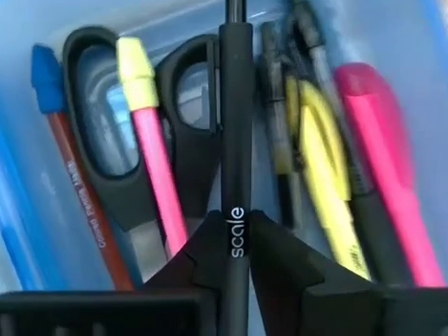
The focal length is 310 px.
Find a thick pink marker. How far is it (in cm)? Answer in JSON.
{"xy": [368, 96], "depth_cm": 10.9}
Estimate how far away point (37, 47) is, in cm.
11.0
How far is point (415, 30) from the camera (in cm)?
11.4
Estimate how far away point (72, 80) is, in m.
0.110
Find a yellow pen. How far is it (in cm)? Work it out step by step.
Location: (321, 147)
Endpoints: (306, 183), (346, 172)
Apparent span = √((346 - 306)² + (183 - 172)²) = 41 px
True span ≈ 1.5 cm
Distance from the camera = focal length · true span / apparent span = 310 · 1.5 / 41 = 11.3 cm
